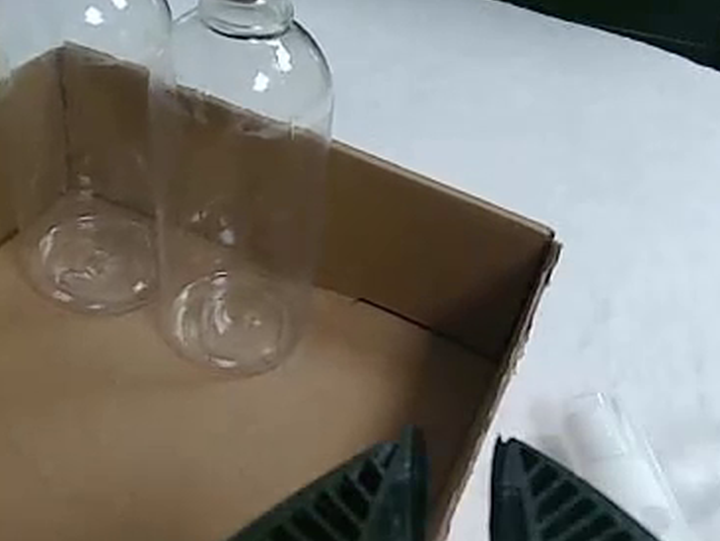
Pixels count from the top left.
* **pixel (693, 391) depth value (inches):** 11.0
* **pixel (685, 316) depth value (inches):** 12.0
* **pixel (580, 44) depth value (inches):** 17.1
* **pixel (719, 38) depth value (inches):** 24.4
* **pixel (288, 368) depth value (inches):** 10.6
